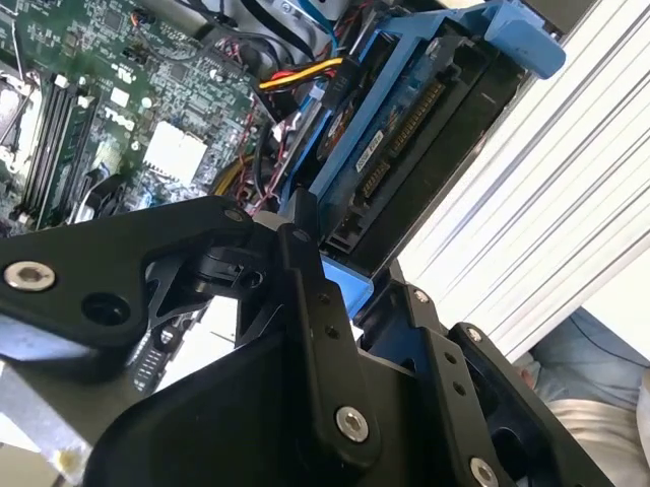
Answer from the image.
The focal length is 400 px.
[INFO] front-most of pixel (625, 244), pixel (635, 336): pixel (625, 244)
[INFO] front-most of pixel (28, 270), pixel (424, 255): pixel (28, 270)
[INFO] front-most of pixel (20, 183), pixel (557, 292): pixel (20, 183)
